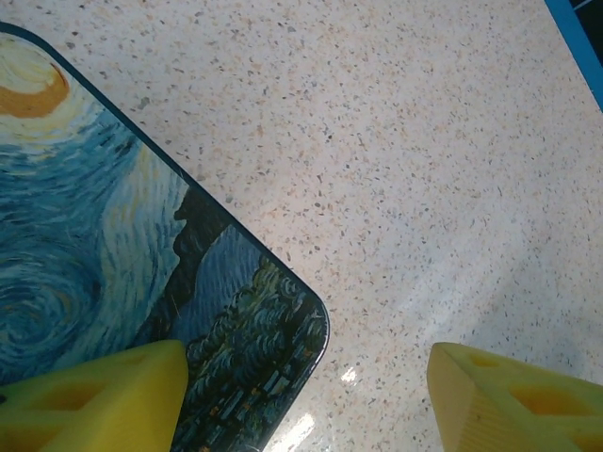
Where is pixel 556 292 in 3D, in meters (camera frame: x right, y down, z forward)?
(0.207, 0.054, 0.294)

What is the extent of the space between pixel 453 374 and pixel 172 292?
71 mm

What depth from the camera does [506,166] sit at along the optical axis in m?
0.291

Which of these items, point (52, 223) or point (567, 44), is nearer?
point (52, 223)

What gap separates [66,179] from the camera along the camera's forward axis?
0.296ft

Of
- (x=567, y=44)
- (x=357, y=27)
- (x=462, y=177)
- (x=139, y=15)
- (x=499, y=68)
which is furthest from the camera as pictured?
(x=567, y=44)

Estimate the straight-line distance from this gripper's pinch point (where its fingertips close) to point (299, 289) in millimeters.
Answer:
25

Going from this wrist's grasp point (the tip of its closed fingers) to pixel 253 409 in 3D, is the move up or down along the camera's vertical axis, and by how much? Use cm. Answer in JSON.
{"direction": "down", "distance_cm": 1.7}

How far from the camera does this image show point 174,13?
7.47 inches

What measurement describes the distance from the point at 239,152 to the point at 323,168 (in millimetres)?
50

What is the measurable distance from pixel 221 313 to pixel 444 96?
0.803 ft

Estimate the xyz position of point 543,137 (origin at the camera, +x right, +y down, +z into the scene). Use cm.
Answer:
(21.4, -7.7, 32.1)

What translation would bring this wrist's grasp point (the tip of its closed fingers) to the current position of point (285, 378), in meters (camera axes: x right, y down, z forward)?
(-0.006, 0.011, 0.014)

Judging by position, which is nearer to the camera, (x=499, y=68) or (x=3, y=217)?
(x=3, y=217)

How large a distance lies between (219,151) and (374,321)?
0.129 metres

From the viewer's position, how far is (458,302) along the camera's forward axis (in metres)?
0.245

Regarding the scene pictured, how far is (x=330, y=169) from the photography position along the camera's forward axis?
216 millimetres

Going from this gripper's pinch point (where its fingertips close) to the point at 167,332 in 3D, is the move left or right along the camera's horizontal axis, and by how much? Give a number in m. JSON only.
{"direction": "left", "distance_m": 0.036}

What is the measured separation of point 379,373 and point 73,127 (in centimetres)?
19.0

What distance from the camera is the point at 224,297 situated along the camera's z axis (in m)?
0.103

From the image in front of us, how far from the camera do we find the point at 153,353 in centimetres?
8.1

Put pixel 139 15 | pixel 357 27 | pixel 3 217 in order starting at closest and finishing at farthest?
pixel 3 217 → pixel 139 15 → pixel 357 27

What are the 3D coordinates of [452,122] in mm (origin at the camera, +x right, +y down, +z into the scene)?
(112, -76, 271)

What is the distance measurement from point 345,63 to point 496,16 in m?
0.185

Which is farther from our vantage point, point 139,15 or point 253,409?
point 139,15

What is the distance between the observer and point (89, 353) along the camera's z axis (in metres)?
0.087

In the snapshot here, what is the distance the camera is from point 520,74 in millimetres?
321
